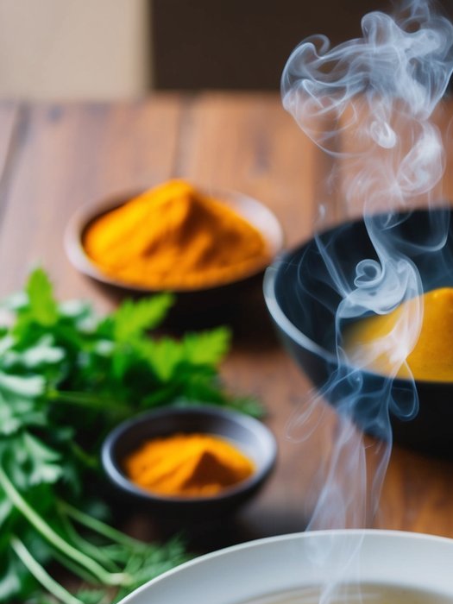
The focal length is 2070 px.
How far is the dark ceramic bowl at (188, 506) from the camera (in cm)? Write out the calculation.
Opposite edges: (100, 461), (276, 461)
Physical size ≈ 9.0 cm
Size in the image = 276 − 100 = 176 px
Distance = focal length × physical size ÷ size in the image = 2070 × 9.0 ÷ 176 = 105.9 cm
